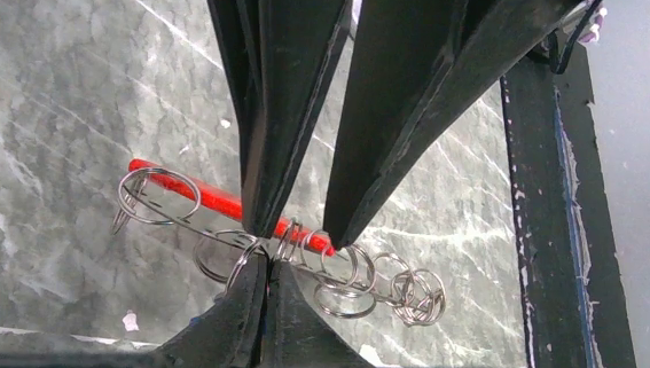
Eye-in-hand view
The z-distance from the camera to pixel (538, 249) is 0.368 metres.
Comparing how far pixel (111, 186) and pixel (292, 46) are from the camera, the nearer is pixel (292, 46).
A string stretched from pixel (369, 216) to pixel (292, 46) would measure 0.052 metres.
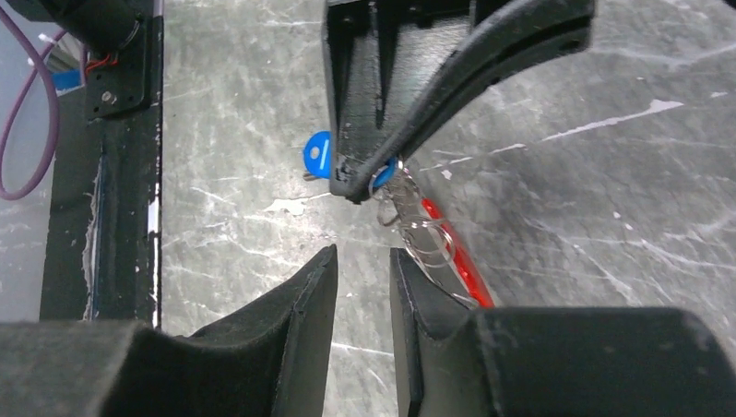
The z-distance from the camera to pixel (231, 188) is 0.356 metres.
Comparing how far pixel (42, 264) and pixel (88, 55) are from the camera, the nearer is pixel (42, 264).
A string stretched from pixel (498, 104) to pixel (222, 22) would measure 0.297 metres.
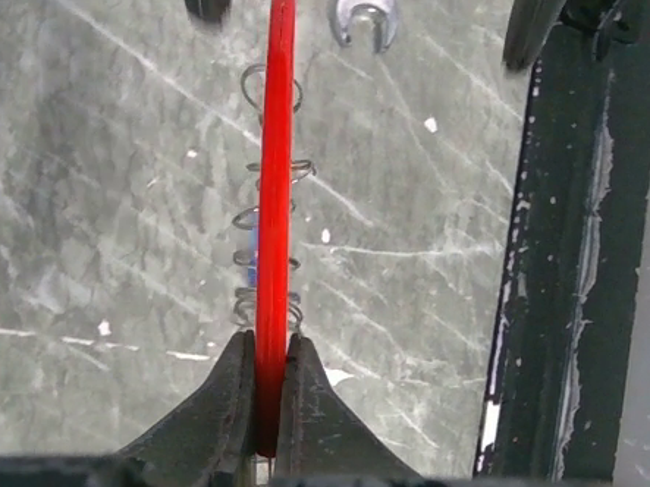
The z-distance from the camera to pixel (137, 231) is 0.356 metres.
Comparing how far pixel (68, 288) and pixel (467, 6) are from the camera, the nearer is pixel (68, 288).
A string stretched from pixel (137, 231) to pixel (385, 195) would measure 0.158 metres.
